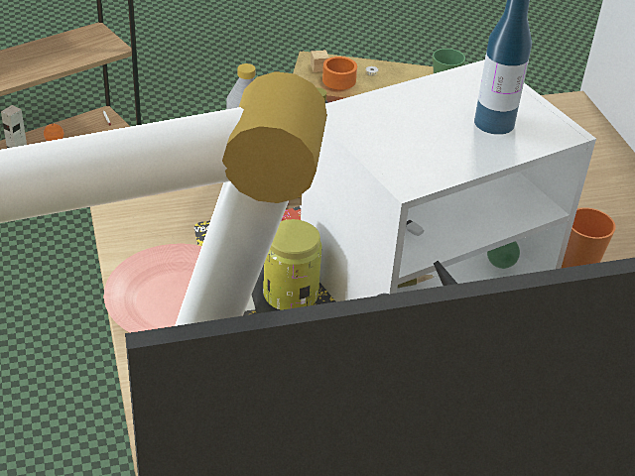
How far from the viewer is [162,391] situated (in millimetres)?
981

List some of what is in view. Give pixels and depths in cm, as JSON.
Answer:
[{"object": "jar", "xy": [293, 266], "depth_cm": 157.0}, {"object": "ball", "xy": [504, 255], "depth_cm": 169.0}]

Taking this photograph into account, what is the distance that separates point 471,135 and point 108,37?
1.964 m

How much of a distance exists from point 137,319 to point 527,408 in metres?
0.674

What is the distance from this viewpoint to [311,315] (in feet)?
3.210

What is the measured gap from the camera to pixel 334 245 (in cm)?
160.6

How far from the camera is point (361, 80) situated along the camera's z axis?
287.4cm

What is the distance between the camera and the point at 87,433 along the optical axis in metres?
2.468

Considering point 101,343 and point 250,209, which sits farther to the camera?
point 101,343

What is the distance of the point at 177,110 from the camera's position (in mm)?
3521

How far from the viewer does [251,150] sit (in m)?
1.031

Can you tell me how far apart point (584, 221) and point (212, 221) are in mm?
791

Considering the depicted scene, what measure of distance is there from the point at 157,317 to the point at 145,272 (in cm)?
10.1

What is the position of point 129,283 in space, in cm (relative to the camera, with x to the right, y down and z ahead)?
(-29.6, 7.1, 165.4)

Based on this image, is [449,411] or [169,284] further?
[169,284]

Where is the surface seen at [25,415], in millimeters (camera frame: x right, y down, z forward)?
(-696, 422, 2501)

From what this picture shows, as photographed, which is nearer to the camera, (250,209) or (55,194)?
(55,194)

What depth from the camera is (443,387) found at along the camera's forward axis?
42.91 inches
